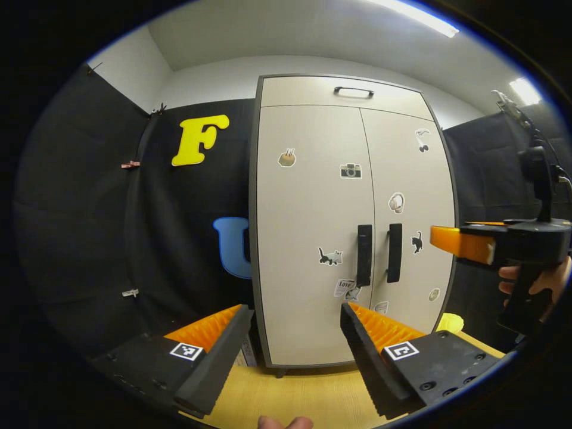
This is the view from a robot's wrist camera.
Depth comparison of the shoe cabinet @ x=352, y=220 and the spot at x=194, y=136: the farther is the spot at x=194, y=136.
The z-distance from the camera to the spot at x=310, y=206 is 405 mm.
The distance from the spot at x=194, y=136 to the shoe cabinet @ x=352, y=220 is 875 mm.
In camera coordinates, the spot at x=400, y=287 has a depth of 385 mm.
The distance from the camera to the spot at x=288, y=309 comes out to 399 mm.
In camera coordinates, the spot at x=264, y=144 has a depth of 414 mm.
